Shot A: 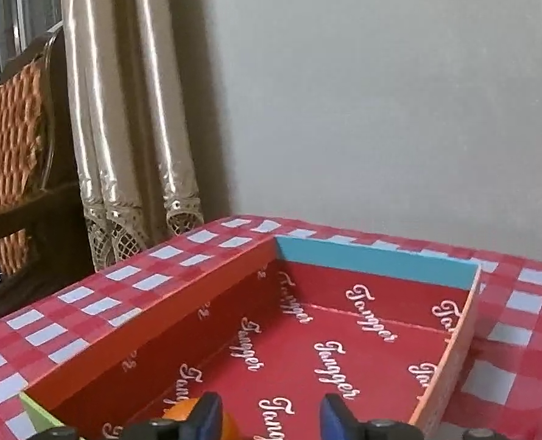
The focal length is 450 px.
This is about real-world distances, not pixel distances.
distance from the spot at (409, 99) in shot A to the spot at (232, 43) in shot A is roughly 29 centimetres
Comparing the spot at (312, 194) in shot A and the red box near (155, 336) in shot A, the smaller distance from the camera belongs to the red box near (155, 336) in shot A.
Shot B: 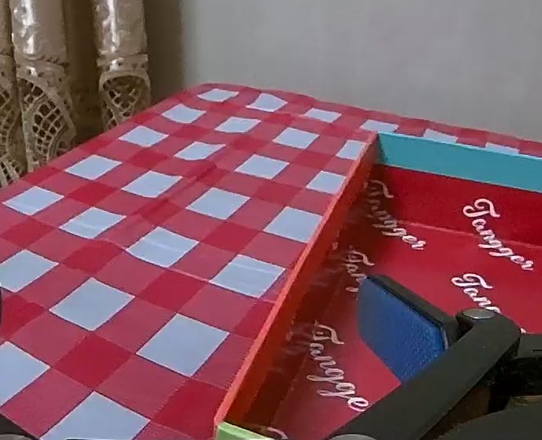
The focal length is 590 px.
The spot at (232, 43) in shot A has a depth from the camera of 65 centimetres.
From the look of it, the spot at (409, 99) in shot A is 51 centimetres from the camera.
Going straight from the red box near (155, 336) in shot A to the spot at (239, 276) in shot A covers 9 centimetres.
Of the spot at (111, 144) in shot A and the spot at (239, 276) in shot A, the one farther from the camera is the spot at (111, 144) in shot A.
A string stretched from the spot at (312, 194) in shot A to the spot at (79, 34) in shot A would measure 44 centimetres.
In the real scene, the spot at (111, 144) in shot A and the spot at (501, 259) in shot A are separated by 55 centimetres, point to point.
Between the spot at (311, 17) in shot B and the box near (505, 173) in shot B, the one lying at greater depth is the spot at (311, 17) in shot B.
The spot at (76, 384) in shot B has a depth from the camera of 24 centimetres.
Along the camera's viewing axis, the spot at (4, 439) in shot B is 6 centimetres out.
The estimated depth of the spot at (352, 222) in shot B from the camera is 31 centimetres.
